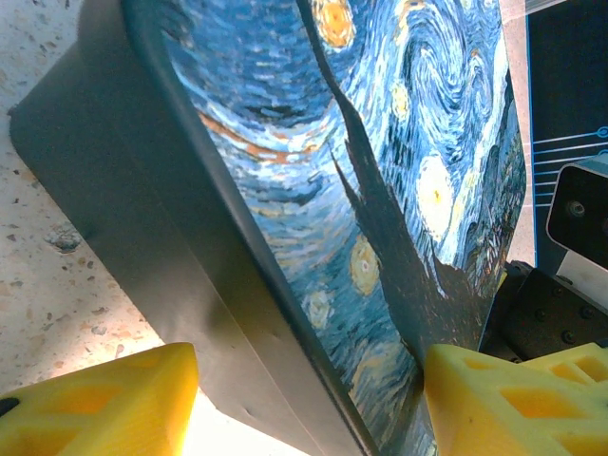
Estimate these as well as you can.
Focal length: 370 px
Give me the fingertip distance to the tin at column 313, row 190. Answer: Roughly 5.1cm
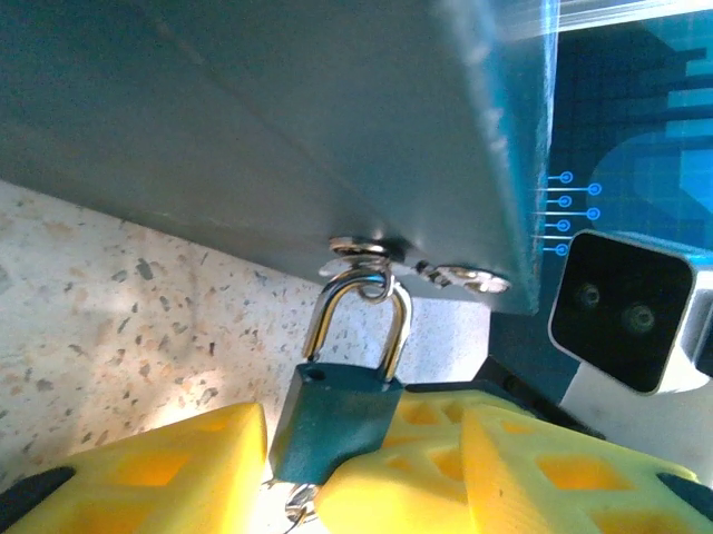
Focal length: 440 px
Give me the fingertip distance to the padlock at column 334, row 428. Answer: Roughly 0.6cm
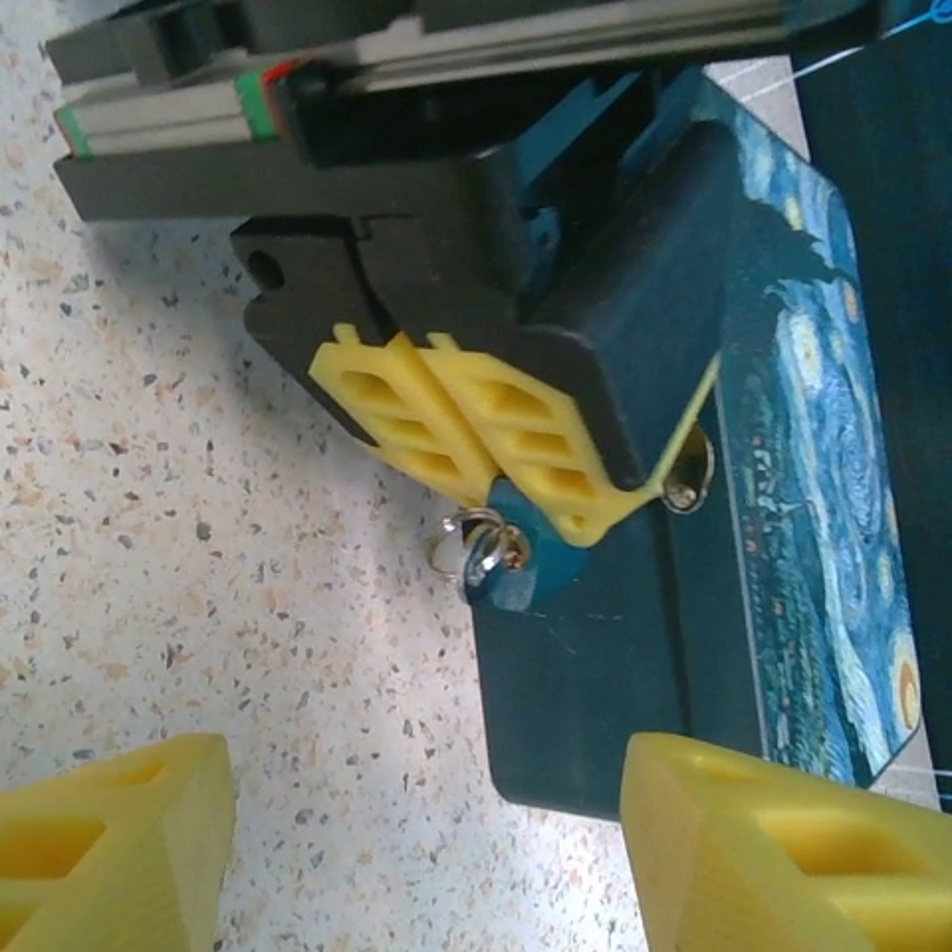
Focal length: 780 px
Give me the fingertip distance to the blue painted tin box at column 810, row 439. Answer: Roughly 14.6cm
